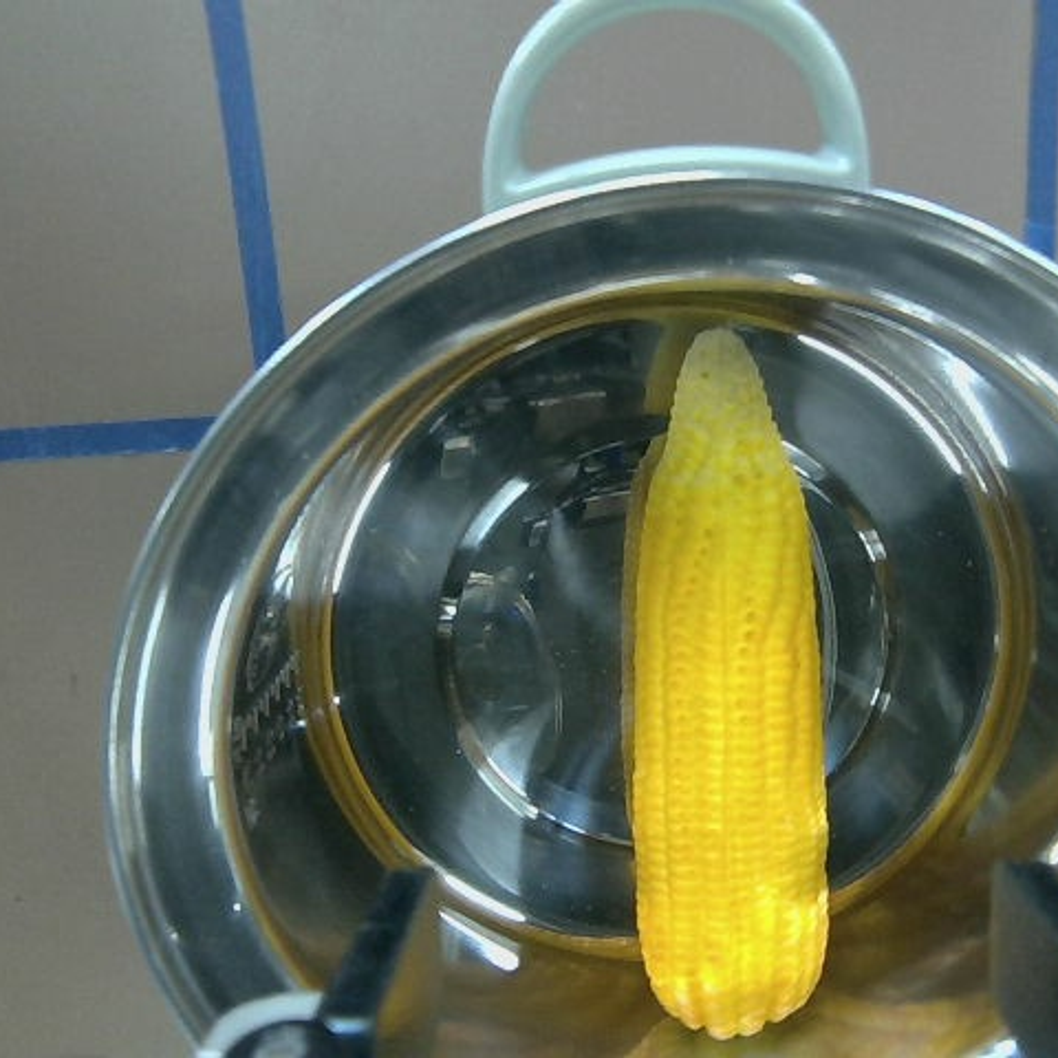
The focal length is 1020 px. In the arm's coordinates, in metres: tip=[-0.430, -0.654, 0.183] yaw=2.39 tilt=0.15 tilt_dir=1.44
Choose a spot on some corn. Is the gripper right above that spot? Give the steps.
Corn: at (724, 732)
Where the gripper would land: (647, 685)
Offset right in the image ≈ 0.017 m
Offset up in the image ≈ -0.009 m
Image right, in the arm's axes = (cos(yaw), sin(yaw)) = (cos(2.39), sin(2.39)) = (-0.731, 0.683)
Image up, in the arm's axes = (-sin(yaw), cos(yaw)) = (-0.683, -0.731)
Move = offset right × image right + offset up × image up = 0.017 × (-0.731, 0.683) + (-0.009) × (-0.683, -0.731) = (-0.006, 0.018) m
Goal = tip + move = (-0.430, -0.654) + (-0.006, 0.018) = (-0.436, -0.636) m
Length of the move = √((-0.006)² + 0.018²) = 0.019 m
Lined up (within 0.02 m)? 0.019 < 0.02, so yes
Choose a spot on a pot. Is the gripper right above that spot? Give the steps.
Pot: at (366, 666)
Where the gripper would land: (647, 685)
Offset right in the image ≈ -0.074 m
Offset up in the image ≈ -0.007 m
Image right, in the arm's axes = (cos(yaw), sin(yaw)) = (cos(2.39), sin(2.39)) = (-0.731, 0.683)
Image up, in the arm's axes = (-sin(yaw), cos(yaw)) = (-0.683, -0.731)
Move = offset right × image right + offset up × image up = -0.074 × (-0.731, 0.683) + (-0.007) × (-0.683, -0.731) = (0.059, -0.045) m
Goal = tip + move = (-0.430, -0.654) + (0.059, -0.045) = (-0.371, -0.699) m
Length of the move = √(0.059² + (-0.045)²) = 0.074 m
Lined up (within 0.02 m)? 0.074 ≥ 0.02, so no
